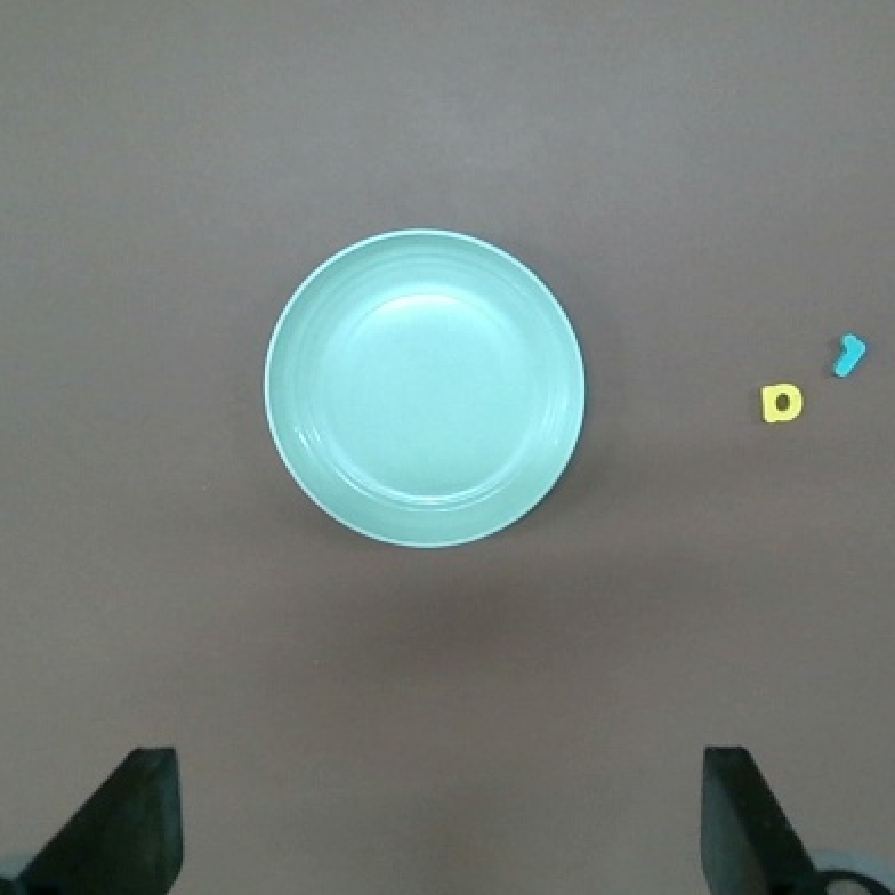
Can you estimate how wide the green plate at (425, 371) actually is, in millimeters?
197 millimeters
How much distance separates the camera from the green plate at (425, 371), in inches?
22.2 inches
